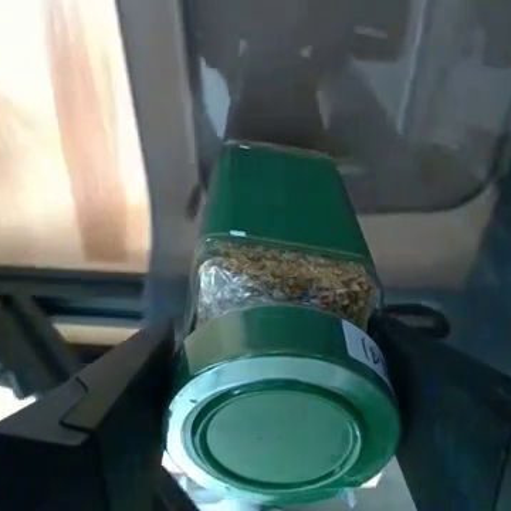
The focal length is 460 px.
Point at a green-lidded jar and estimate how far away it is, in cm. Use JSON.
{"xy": [284, 420], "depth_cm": 8.2}
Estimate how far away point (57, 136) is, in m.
0.192
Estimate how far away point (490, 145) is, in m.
0.176
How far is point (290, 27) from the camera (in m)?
0.158
